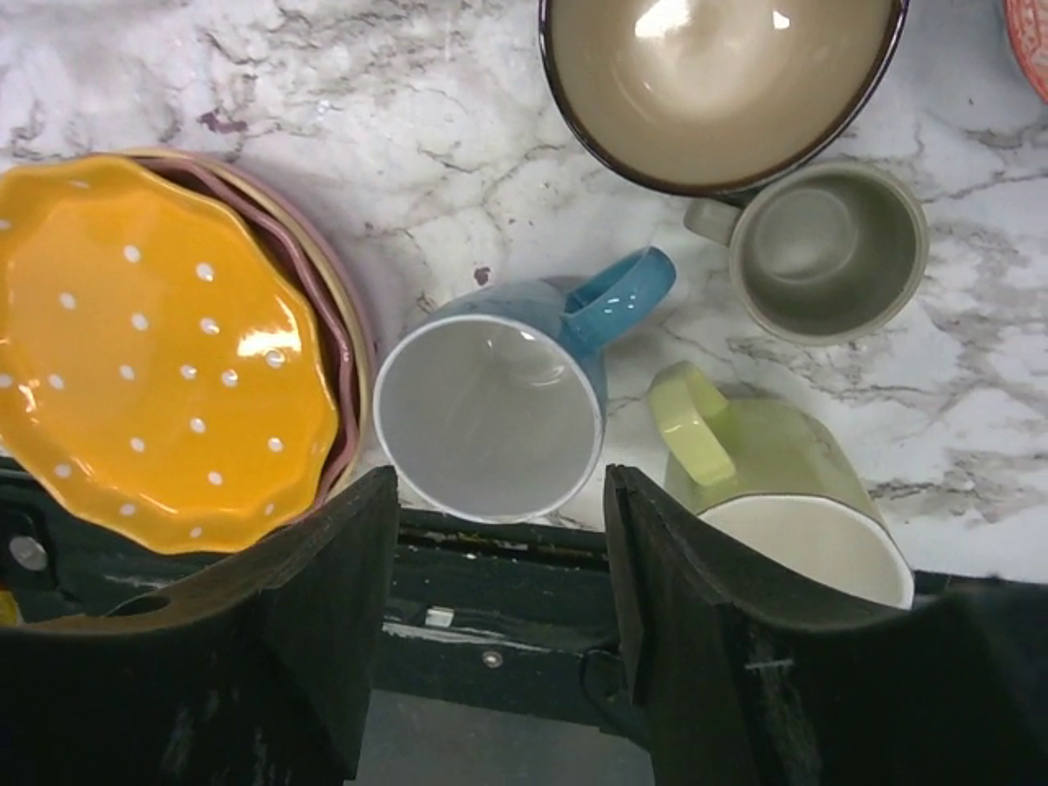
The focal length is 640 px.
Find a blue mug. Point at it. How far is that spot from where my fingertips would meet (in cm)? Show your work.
Where the fingertips would meet: pixel (503, 482), depth ≈ 14.9 cm
Blue mug: pixel (493, 392), depth ≈ 31.3 cm
Ahead = object depth − fingertip depth = 31.3 − 14.9 = 16.4 cm
Right of the fingertips ≈ -1.1 cm
Down from the fingertips ≈ -2.2 cm
Distance = √(ahead² + right² + down²) = √(16.4² + (-1.1)² + (-2.2)²) = 16.6 cm
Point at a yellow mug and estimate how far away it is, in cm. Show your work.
Location: (758, 467)
Opposite edges: (651, 410), (897, 545)
Size in pixels = √((897 − 651)² + (545 − 410)²) = 281 px
Real size ≈ 8.8 cm
Distance from the camera = focal length × real size / size in pixels = 640 × 8.8 / 281 = 20.0 cm
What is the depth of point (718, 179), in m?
0.224
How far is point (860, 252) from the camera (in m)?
0.263
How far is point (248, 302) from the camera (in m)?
0.289
